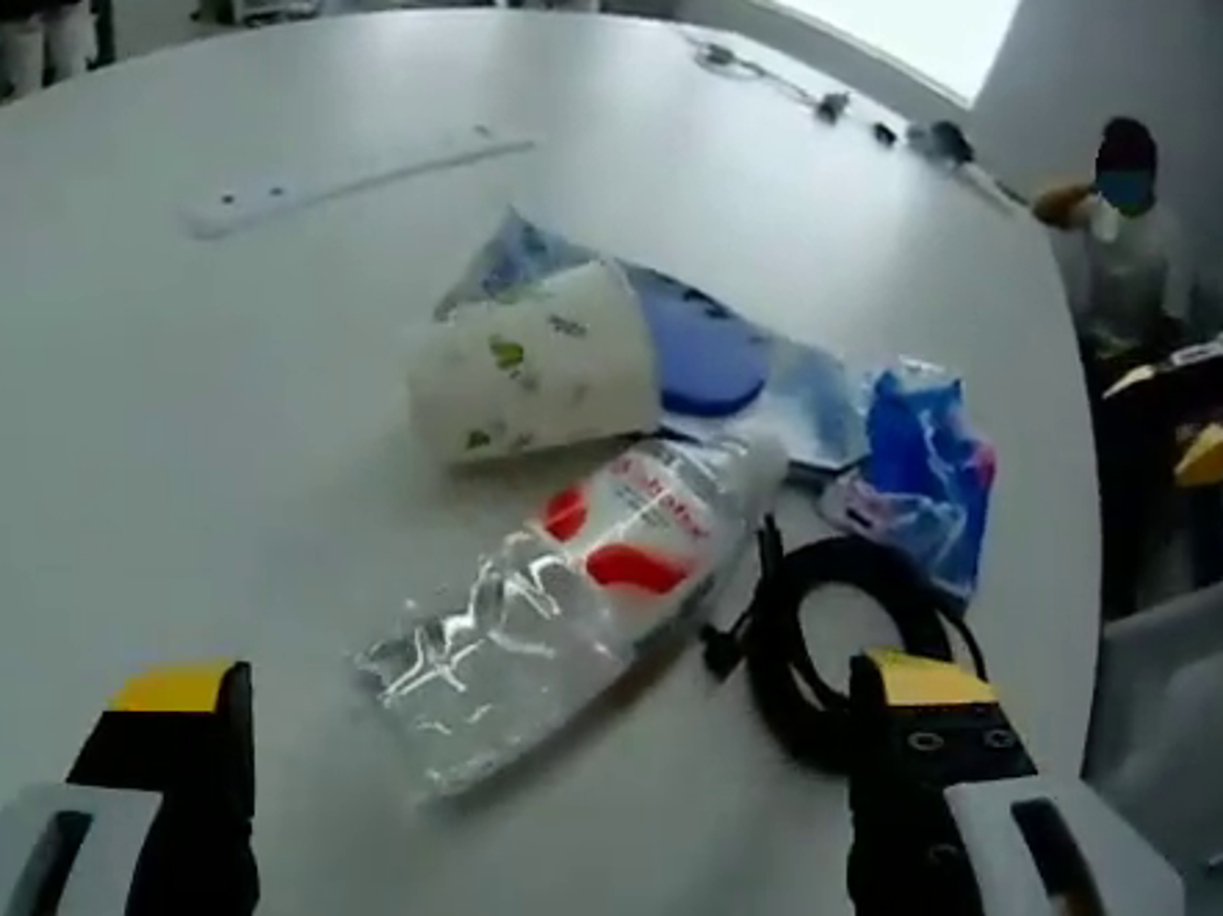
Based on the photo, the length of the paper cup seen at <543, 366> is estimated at 8.1 cm.
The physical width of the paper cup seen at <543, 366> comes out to 5.5 cm.
